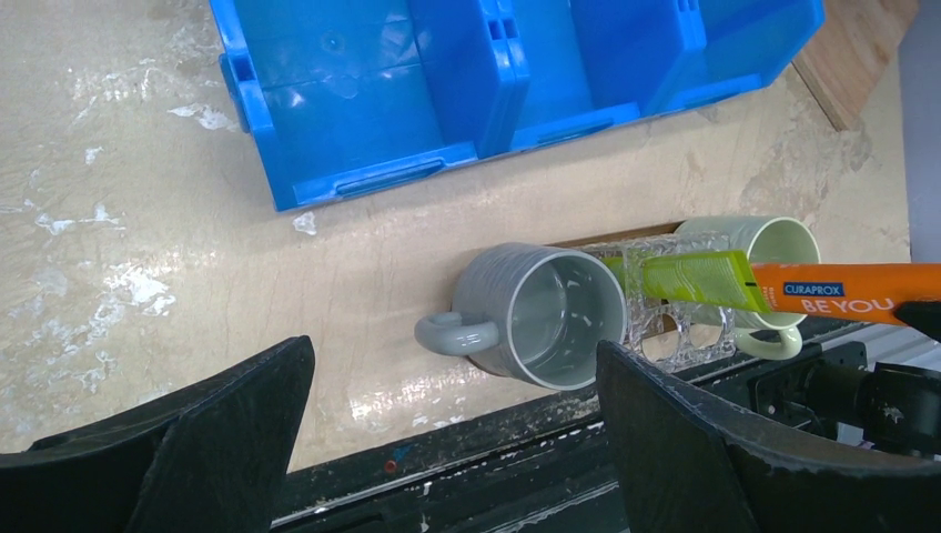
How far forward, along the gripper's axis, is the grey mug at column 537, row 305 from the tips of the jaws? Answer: 153 mm
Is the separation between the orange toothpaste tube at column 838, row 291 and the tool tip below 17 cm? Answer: nope
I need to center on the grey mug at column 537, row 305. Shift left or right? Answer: right
